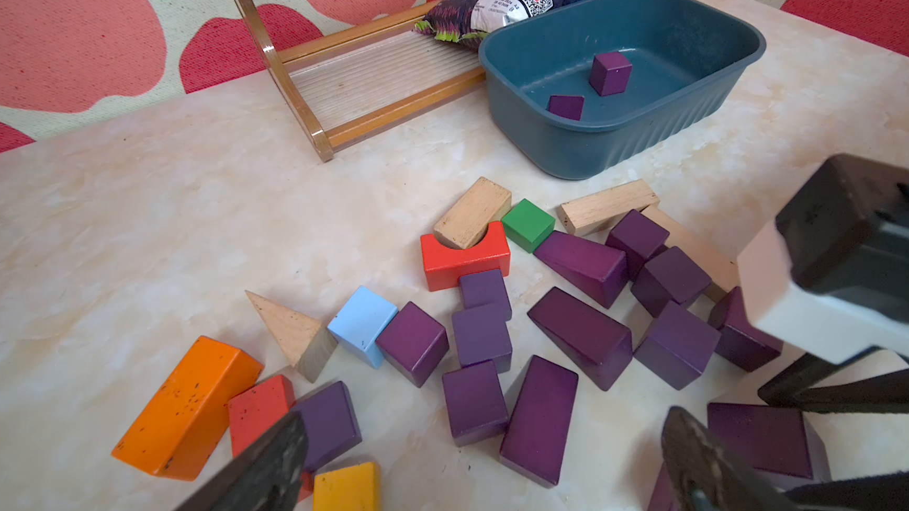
Which side of centre, right or left, is the only one the orange wooden cuboid is present in?
A) left B) right
Answer: A
If a tool sweeps the purple bricks leftward in the camera image, does the purple bricks get closer to the light-blue block at 362,322?
A) yes B) no
Answer: A
Trimming the image upward from its lower edge, which of the light-blue block at 362,322 or the orange wooden cuboid is the first to be trimmed off?
A) the orange wooden cuboid B) the light-blue block
Answer: A
Exchanging the red arch block at 466,257 with the orange wooden cuboid, does the orange wooden cuboid travel toward the image's right or left side?
A) right B) left
Answer: A
Which direction, left or right, must x grow across the image so that the light-blue block at 362,322 gets a larger x than the purple bricks?
A) right B) left
Answer: B
If this photo were flipped top to bottom, would the green cube at 527,225 appear to the left or right of the yellow block at 345,506?
A) left B) right
Answer: B
